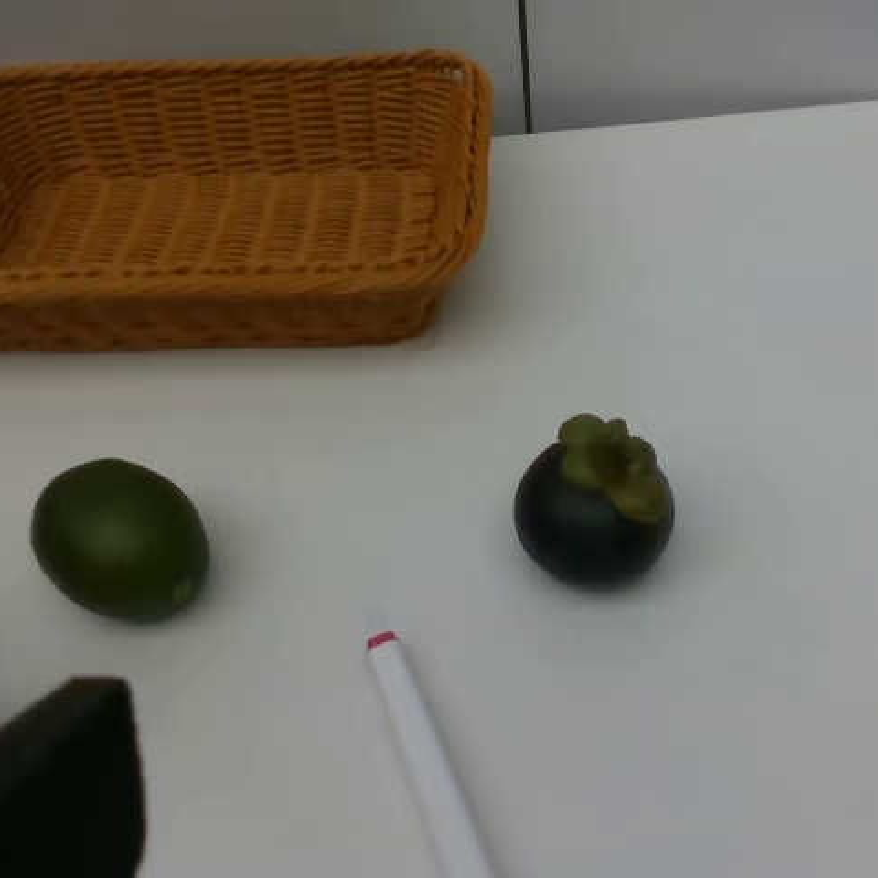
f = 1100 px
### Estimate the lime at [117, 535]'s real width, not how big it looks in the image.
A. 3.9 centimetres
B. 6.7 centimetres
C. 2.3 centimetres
B

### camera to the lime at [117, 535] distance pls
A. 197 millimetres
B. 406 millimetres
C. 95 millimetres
B

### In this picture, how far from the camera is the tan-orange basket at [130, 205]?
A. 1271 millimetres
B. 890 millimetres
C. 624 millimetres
C

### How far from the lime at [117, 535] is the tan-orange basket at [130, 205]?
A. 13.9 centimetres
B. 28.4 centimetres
B

